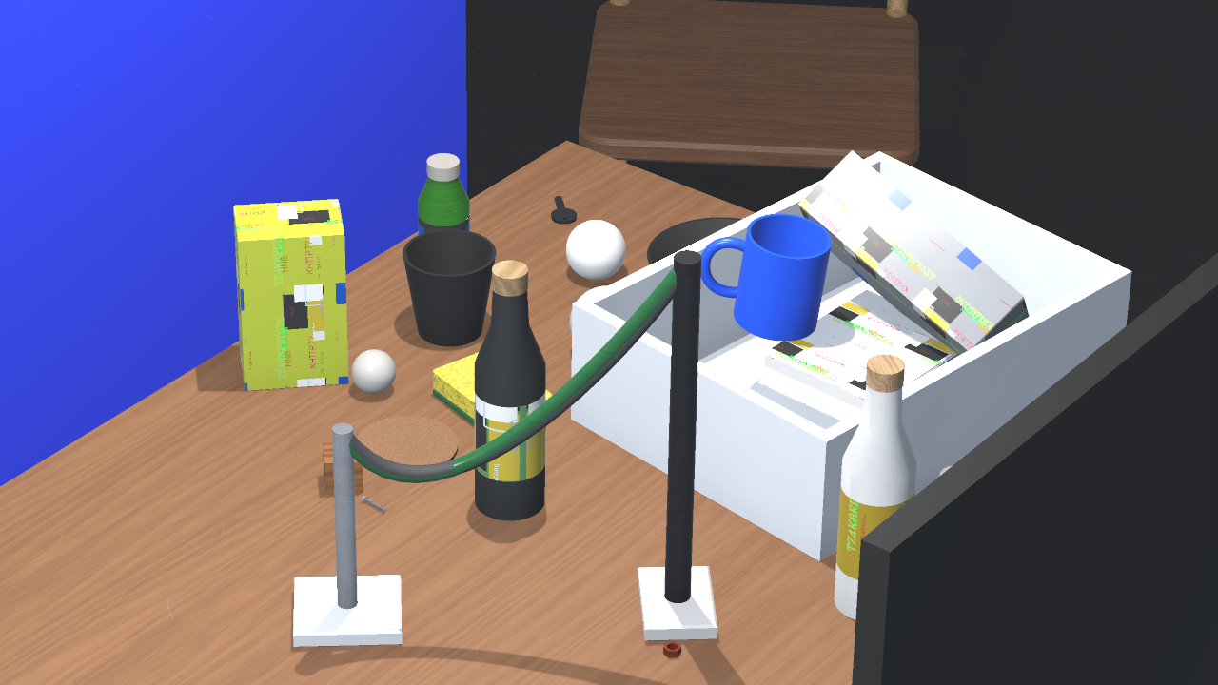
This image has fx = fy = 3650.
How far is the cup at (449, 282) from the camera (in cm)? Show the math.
Actual span ≈ 11.0 cm
Endpoints: (449, 229), (449, 346)
Span in the image = 346 - 229 = 117 px
Distance = focal length · actual span / span in the image = 3650 · 11.0 / 117 = 343.2 cm
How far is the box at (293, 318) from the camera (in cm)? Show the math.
Actual span ≈ 16.8 cm
Endpoints: (288, 202), (296, 386)
Span in the image = √((296 - 288)² + (386 - 202)²) = 184 px
Distance = focal length · actual span / span in the image = 3650 · 16.8 / 184 = 333.3 cm
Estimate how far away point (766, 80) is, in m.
4.82
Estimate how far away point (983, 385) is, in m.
3.13
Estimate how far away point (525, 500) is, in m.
3.09
